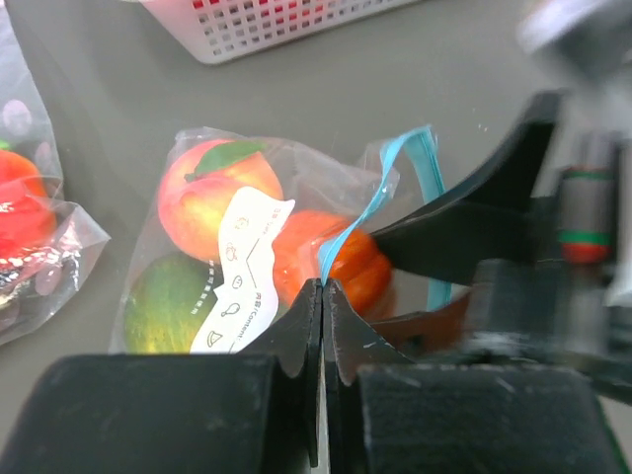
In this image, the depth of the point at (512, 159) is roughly 13.4 centimetres.
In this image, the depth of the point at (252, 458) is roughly 3.1 centimetres.
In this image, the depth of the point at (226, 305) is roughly 17.6 centimetres.
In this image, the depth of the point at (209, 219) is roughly 19.1 centimetres.
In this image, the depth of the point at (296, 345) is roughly 8.5 centimetres.
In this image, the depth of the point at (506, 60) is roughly 31.5 centimetres.
